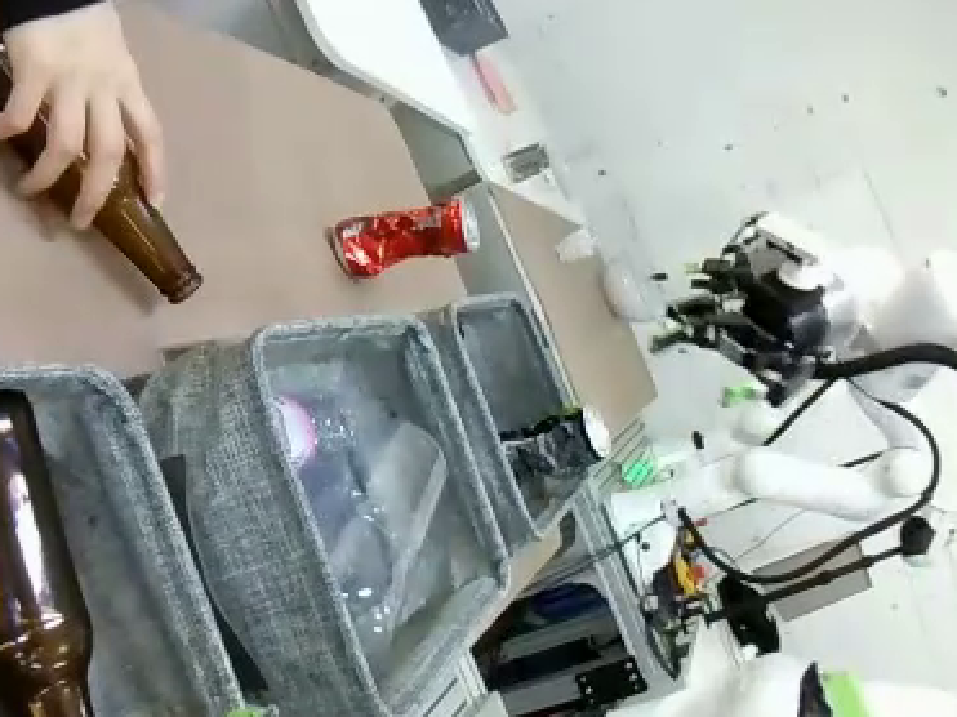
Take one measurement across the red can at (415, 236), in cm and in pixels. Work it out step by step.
Physical size ≈ 12.6 cm
Endpoints: (337, 252), (476, 224)
Size in pixels = √((476 - 337)² + (252 - 224)²) = 142 px
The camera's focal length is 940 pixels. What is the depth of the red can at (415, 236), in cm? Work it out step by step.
Depth = focal length · physical size / size in pixels = 940 · 12.6 / 142 = 83.4 cm
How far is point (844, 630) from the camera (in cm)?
313.6
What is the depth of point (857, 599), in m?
3.099
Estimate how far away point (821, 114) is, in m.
2.876
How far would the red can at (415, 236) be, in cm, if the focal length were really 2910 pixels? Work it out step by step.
Depth = focal length · physical size / size in pixels = 2910 · 12.6 / 142 = 258.2 cm
